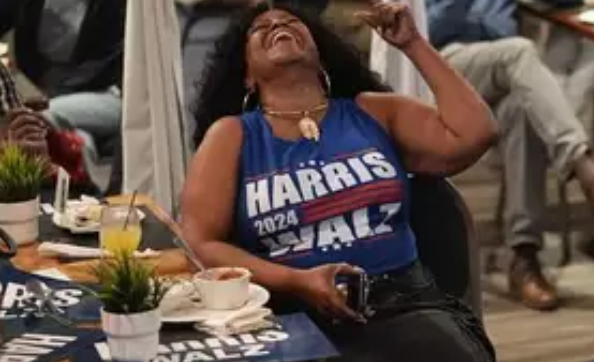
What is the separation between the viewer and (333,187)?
434cm

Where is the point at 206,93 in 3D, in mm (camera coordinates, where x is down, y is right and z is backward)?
(-190, -194, -4623)

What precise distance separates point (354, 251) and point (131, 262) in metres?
0.77

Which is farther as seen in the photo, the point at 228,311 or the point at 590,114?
the point at 590,114

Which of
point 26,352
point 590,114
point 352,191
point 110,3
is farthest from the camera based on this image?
point 590,114

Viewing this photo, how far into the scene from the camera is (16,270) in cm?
420

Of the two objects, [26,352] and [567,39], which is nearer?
[26,352]

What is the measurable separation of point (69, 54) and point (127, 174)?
636 millimetres

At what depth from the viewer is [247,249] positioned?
14.3 feet

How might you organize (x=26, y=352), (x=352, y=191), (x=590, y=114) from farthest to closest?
(x=590, y=114) > (x=352, y=191) > (x=26, y=352)

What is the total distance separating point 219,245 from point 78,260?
0.29m

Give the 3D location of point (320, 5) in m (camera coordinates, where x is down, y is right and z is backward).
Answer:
(-0.57, 0.08, -6.97)

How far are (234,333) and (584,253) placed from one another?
3327 mm

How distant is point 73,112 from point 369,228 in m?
2.24

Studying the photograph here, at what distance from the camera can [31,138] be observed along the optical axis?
473cm

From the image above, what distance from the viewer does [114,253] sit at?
419cm

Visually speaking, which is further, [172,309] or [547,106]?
[547,106]

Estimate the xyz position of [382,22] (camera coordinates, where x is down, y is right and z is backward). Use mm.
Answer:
(-341, 184, -4600)

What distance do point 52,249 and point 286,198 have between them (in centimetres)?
48

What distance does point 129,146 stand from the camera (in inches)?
234

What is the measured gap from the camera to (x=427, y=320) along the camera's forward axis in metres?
4.23

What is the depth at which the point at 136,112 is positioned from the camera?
593 cm

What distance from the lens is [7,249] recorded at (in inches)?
170
